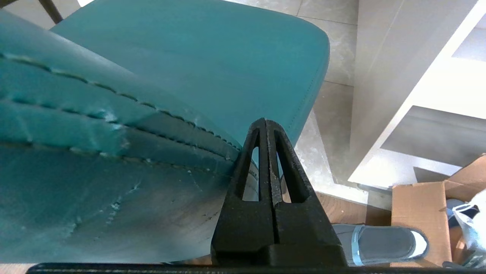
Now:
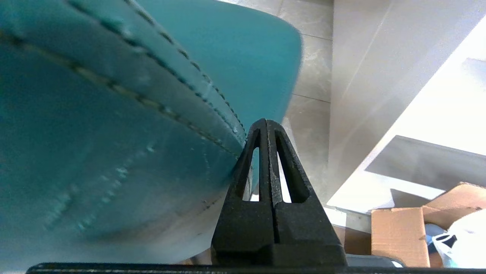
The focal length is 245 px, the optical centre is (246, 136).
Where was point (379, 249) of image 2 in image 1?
[399, 221]
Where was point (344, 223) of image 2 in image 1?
[365, 201]
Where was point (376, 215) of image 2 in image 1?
[397, 190]
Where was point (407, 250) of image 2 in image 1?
[426, 221]
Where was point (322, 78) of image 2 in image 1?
[346, 63]
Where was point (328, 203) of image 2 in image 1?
[349, 180]
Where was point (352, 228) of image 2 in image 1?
[373, 205]
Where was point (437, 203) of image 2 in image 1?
[460, 177]
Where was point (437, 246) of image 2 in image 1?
[457, 216]
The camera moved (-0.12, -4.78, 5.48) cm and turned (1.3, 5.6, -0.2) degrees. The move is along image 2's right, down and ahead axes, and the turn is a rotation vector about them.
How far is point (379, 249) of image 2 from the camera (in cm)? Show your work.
In image 1: (399, 221)
Lens distortion: small
Corrected for the turn = (399, 221) rotated by (-1.3, -5.6, 0.2) degrees = (368, 223)
Shift in y = 223 - 249 = -26 px
Pixels from centre = 223 - 136 = 87 px
Depth = (focal length * move down - pixels from centre * move ahead) / shift = (245 * (-4.78) - 87 * 5.48) / (-26) = (-1171.1 - 476.76) / (-26) = -1647.86 / (-26) = 63.4 cm
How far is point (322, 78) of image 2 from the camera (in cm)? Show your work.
In image 1: (346, 63)
Lens distortion: small
Corrected for the turn = (346, 63) rotated by (-1.3, -5.6, 0.2) degrees = (319, 72)
Shift in y = 72 - 78 = -6 px, too small to triangulate
Depth: about 132.0 cm
